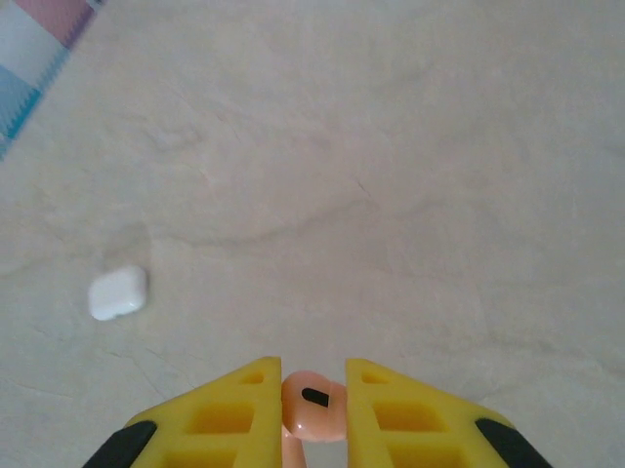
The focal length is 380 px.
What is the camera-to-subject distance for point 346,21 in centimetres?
40.9

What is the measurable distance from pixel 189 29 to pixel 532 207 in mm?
457

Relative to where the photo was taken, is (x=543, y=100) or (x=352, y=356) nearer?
(x=352, y=356)

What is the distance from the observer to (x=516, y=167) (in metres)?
0.296

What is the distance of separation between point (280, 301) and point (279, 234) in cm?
6.1

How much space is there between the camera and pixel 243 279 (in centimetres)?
33.9

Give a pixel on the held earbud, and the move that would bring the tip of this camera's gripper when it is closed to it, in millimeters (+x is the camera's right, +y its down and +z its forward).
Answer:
(314,408), offset (0, 2, -10)

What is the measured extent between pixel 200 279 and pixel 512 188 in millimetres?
273

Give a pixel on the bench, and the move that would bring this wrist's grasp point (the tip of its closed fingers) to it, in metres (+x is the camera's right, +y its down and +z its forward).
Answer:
[410, 195], offset (0.083, -0.068, 0.223)

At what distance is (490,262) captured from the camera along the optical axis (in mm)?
278

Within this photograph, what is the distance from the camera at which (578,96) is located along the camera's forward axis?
299mm

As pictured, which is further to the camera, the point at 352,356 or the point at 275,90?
the point at 275,90

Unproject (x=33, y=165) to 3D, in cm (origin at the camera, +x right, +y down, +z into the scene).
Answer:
(-36.3, -9.3, 50.3)

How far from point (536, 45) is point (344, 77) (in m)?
0.170

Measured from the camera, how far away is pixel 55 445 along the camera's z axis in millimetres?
342

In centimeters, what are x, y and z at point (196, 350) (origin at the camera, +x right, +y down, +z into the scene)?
(-9.6, 9.9, 32.9)

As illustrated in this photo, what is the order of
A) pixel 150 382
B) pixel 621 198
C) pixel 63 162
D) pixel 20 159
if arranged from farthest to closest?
pixel 20 159 > pixel 63 162 > pixel 150 382 > pixel 621 198

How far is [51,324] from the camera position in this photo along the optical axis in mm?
394

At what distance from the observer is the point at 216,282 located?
0.347 meters
